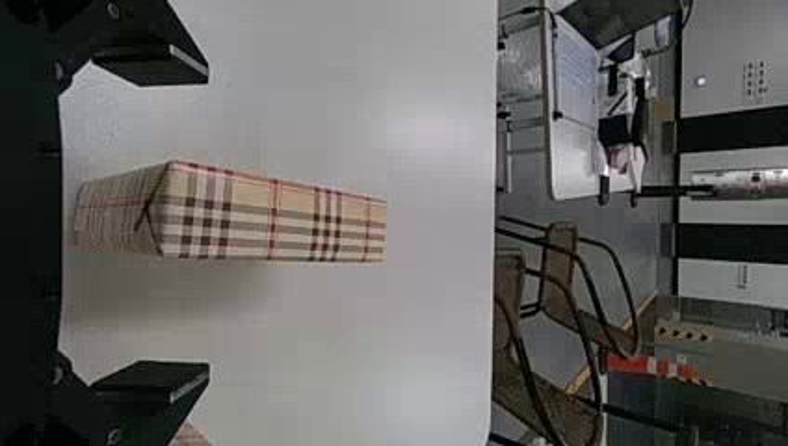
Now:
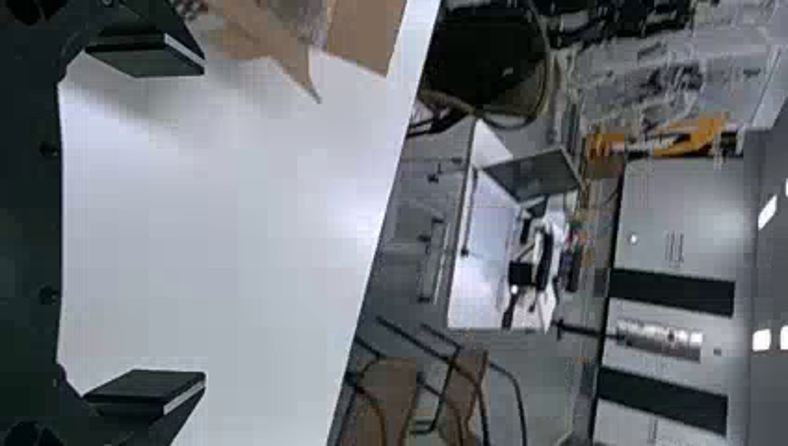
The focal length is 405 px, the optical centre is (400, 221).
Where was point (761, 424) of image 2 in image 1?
out of view
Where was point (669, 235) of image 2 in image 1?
[746, 66]
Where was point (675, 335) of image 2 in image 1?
[761, 176]
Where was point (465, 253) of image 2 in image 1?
[558, 115]
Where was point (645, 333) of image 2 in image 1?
[726, 182]
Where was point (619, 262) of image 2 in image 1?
[686, 113]
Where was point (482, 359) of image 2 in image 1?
[572, 235]
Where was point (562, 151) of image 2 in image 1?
out of view
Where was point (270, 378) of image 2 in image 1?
[432, 265]
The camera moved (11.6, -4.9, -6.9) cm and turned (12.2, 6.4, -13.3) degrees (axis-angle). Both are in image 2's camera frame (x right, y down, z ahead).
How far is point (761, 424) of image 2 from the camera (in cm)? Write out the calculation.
In image 1: out of view, so can't triangulate
Estimated depth ≈ 649.3 cm
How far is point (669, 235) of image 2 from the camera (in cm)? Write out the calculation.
In image 1: (746, 66)
Lens distortion: small
Corrected for the turn = (746, 66) rotated by (-12.2, -6.4, 13.3) degrees = (678, 234)
Shift in x = 678 - 669 = 9 px, too small to triangulate
Estimated depth ≈ 865.9 cm
